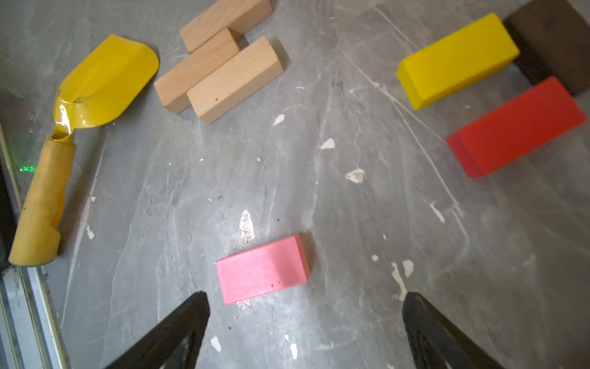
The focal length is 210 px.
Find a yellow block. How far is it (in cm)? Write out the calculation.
Position in the image: (480, 49)
Edge pixels: (444, 37), (469, 84)
Span in the image = √((469 - 444)² + (84 - 37)²) = 53 px
Real span ≈ 3.2 cm
Depth = focal length × real span / span in the image = 210 × 3.2 / 53 = 12.7 cm
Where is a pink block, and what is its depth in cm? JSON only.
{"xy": [269, 268], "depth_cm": 13.8}
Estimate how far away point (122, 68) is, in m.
0.176
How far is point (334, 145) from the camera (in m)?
0.153
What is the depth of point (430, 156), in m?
0.141
